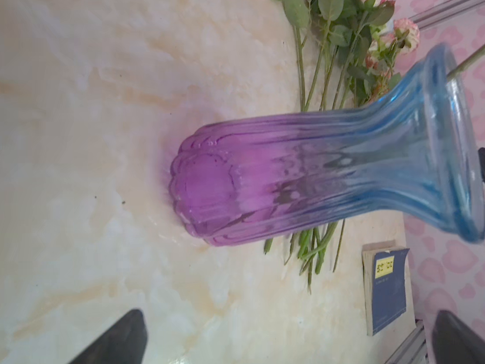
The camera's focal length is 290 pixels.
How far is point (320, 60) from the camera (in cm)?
46.6
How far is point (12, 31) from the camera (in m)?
0.19
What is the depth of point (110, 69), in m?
0.23
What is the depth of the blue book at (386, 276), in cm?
51.8
